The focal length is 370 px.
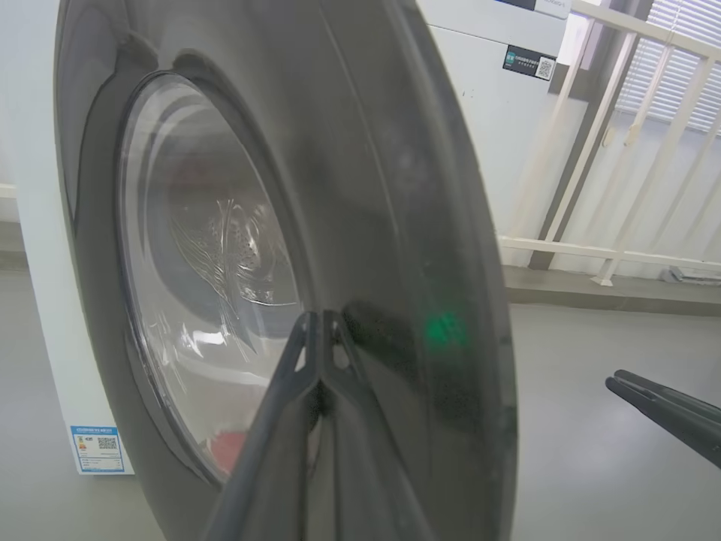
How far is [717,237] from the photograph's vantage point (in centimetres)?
184.7

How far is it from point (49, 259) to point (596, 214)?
192.2cm

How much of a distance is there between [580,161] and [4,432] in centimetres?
199.0

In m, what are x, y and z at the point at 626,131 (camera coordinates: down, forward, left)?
(-0.566, 1.590, -1.083)

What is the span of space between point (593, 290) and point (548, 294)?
21.8 centimetres

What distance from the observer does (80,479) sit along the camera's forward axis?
52.0 cm

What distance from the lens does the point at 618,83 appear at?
1.49m

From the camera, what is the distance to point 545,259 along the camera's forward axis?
1748 mm

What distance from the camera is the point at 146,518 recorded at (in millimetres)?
497

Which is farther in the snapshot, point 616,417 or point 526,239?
point 526,239

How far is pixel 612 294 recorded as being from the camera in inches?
67.79

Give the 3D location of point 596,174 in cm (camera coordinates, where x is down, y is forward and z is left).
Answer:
(-40.3, 163.9, -99.2)

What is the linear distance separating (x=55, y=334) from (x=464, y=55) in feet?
2.08

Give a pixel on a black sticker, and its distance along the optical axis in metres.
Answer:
(529,61), 0.482 metres

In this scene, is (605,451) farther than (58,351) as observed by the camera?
Yes

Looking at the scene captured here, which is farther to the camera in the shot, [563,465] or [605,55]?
[605,55]

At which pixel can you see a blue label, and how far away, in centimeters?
(98, 448), 52.3 centimeters

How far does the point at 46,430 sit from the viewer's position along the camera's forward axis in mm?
569

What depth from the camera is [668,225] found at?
1776 millimetres
